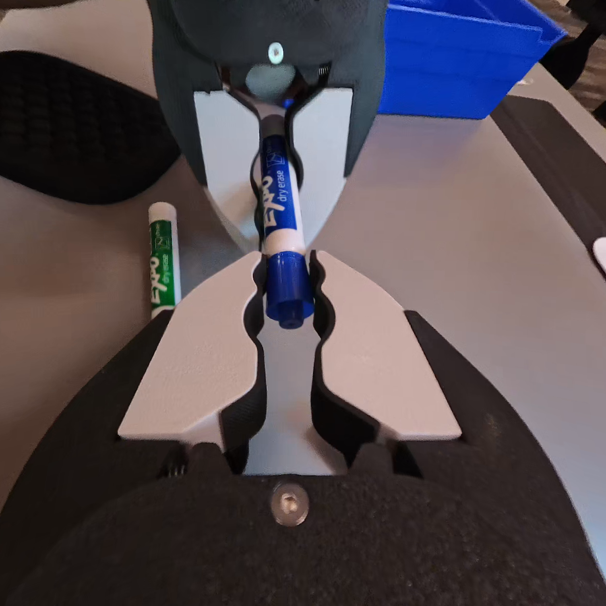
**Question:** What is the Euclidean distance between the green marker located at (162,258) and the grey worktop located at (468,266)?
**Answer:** It comes to 0.237 m.

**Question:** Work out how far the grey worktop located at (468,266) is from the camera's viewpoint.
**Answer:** Roughly 0.273 m from the viewpoint.

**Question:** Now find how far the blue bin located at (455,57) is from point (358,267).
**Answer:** Roughly 0.248 m in a straight line.

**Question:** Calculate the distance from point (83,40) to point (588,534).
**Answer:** Best guess: 0.563 m.

